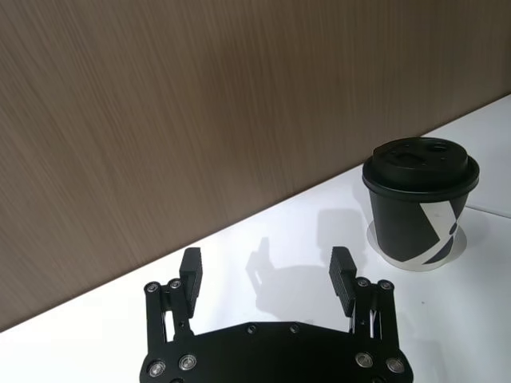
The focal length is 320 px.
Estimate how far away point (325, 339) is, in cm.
11.0
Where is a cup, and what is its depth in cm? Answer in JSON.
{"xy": [419, 179], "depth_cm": 23.0}
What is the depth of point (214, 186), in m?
0.389
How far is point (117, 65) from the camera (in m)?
0.291
